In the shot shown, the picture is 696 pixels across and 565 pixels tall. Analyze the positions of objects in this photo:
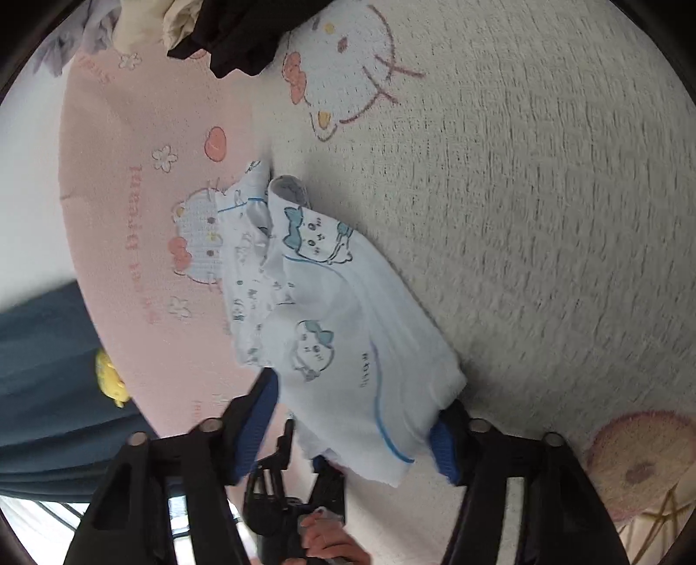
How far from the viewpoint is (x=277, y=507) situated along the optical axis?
152mm

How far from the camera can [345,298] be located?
130mm

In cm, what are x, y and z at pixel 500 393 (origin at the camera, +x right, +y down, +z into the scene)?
(5.6, 3.5, 8.2)

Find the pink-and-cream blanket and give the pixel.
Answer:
[522, 173]

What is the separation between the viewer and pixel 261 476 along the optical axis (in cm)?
19.5

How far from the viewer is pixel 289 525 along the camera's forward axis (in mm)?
148

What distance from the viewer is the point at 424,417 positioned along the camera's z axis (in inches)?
3.71

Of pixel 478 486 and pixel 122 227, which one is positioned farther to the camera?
pixel 122 227

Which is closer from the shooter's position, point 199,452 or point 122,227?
point 199,452

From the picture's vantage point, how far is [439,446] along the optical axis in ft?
0.278

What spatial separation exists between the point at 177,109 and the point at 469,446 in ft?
2.157

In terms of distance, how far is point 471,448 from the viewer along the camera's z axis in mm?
71

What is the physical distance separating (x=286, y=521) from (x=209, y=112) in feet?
2.067

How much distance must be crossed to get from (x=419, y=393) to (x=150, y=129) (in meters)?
0.655

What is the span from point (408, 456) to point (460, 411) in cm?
3.3

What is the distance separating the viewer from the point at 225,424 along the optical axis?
7.6cm

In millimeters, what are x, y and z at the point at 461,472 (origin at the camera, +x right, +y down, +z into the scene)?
(35, 54, 65)
